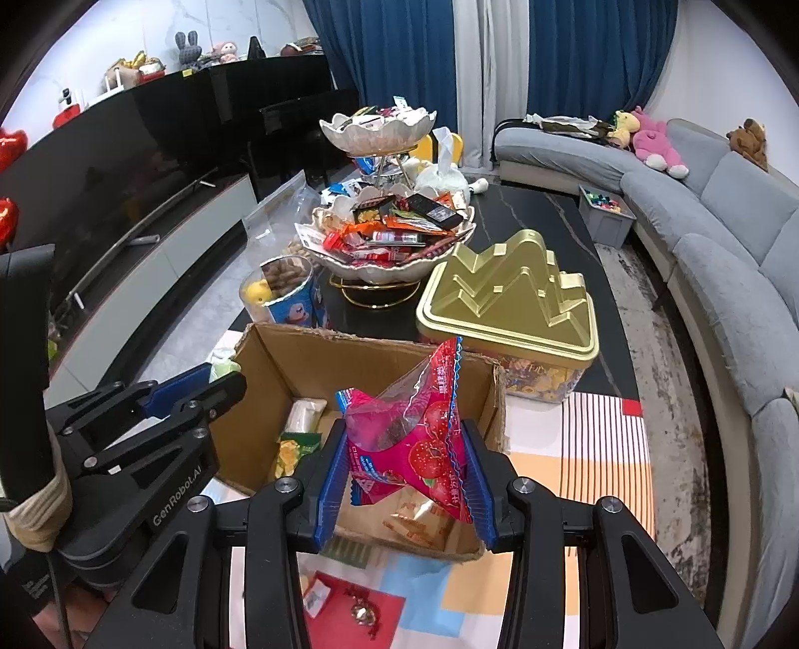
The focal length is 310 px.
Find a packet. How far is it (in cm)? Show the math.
Position in the image: (403, 436)
Endpoints: (347, 435), (460, 429)
Apparent span = sqrt((460 - 347)^2 + (435 - 429)^2) = 113 px
Actual span: about 4.1 cm
Distance from the camera = focal length * actual span / apparent span = 310 * 4.1 / 113 = 11.2 cm
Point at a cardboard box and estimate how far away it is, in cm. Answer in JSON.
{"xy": [287, 363], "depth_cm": 30.4}
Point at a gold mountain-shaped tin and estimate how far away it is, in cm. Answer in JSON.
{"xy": [514, 307], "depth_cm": 29.2}
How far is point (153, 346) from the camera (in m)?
1.041
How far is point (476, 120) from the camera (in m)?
1.835
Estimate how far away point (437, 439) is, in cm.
10.1
